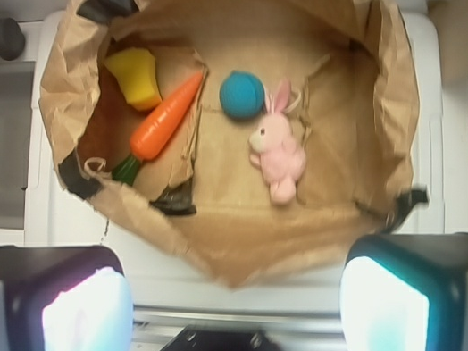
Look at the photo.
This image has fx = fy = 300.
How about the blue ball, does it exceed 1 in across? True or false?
true

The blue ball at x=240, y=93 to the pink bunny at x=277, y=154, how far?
2.4 in

